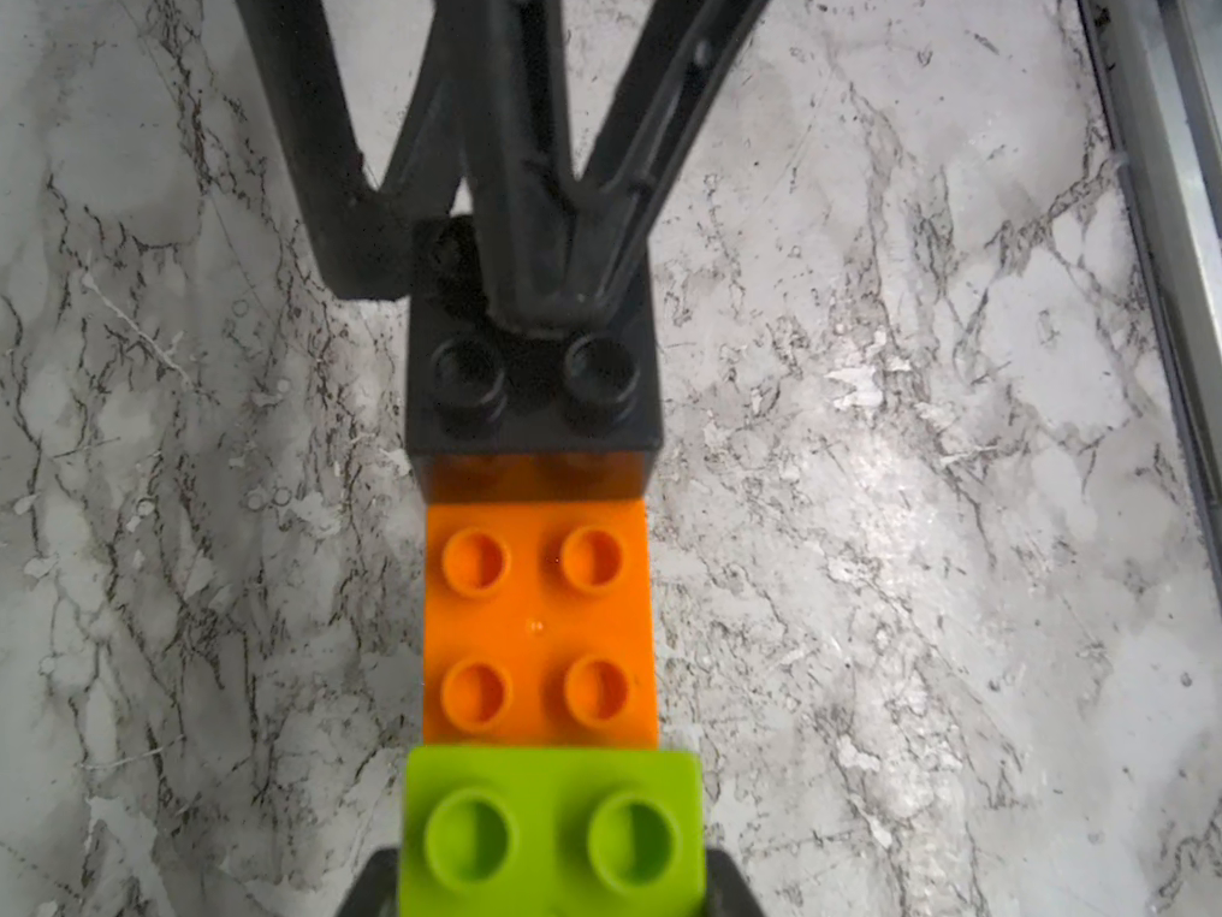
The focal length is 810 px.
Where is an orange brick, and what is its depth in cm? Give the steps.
Position in the image: (538, 599)
Edge pixels: (425, 623), (651, 623)
Size in pixels = 651 - 425 = 226 px
Real size: about 2.8 cm
Distance from the camera = focal length * real size / size in pixels = 810 * 2.8 / 226 = 10.0 cm
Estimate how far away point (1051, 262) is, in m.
0.262
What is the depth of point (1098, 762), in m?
0.221
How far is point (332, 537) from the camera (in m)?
0.229
